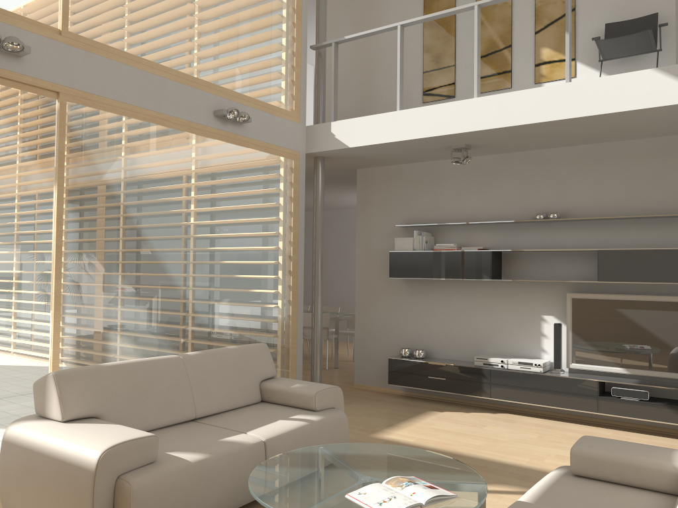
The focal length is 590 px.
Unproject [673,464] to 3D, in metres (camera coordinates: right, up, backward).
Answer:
(1.51, -0.95, -2.66)

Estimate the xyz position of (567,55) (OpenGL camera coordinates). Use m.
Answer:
(1.90, 1.65, -4.88)

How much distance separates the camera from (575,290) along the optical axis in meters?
5.79

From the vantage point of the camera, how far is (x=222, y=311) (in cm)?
536

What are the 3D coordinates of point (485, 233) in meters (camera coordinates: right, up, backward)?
(1.58, 0.22, -6.33)

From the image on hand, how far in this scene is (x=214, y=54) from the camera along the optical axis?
5.29 m

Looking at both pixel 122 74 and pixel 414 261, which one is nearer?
pixel 122 74

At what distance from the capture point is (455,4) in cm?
661

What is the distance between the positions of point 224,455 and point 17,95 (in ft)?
8.89

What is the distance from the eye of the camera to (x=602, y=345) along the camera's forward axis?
5.55 metres

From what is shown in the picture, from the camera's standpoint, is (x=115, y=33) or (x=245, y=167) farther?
(x=245, y=167)

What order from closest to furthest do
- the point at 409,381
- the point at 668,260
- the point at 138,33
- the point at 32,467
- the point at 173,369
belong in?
the point at 32,467 < the point at 173,369 < the point at 138,33 < the point at 668,260 < the point at 409,381

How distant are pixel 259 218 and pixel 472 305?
2.49 m

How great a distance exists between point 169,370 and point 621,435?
3952 millimetres

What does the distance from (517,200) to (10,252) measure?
4.66 meters

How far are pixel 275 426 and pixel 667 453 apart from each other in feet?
7.20

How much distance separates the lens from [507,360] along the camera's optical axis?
5896 millimetres

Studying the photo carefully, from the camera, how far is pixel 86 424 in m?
3.17

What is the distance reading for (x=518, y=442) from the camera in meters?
4.95

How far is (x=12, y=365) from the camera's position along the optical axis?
3.85 meters

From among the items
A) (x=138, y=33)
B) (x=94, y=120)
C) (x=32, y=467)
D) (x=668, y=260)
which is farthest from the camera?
(x=668, y=260)

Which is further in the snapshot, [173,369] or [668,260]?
[668,260]

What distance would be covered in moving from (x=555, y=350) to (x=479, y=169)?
2.06m
